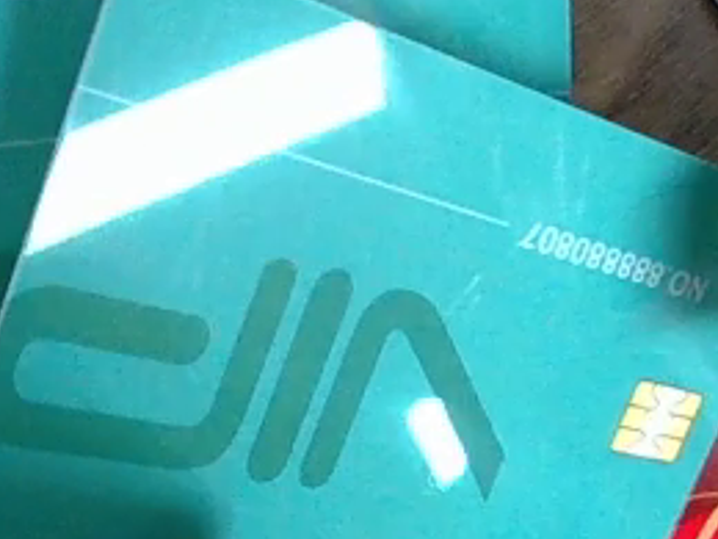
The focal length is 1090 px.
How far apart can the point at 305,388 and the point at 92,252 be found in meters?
0.024

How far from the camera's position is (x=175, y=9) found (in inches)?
3.17

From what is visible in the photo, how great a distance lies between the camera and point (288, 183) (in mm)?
89

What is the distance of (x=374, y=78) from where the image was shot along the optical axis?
0.296 ft

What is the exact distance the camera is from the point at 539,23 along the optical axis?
0.114 m

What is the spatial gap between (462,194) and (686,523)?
0.224 ft

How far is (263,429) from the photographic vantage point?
0.311ft

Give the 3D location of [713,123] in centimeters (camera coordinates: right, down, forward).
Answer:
(4.5, -1.9, 14.6)

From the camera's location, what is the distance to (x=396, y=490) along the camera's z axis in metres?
0.105

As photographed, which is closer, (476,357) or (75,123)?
(75,123)

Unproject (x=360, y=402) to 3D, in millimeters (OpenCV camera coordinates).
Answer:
(0, 12, 100)

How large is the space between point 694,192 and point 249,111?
0.051 metres

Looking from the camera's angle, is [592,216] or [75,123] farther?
[592,216]

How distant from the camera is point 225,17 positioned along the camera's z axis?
0.082 meters

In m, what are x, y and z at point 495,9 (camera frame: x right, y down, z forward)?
(0.013, -0.026, 0.111)

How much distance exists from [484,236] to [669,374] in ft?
0.107

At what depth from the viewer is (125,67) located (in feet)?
0.262

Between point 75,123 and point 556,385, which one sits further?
point 556,385

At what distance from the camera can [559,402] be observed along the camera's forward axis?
114mm

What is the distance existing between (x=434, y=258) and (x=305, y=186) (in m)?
0.015
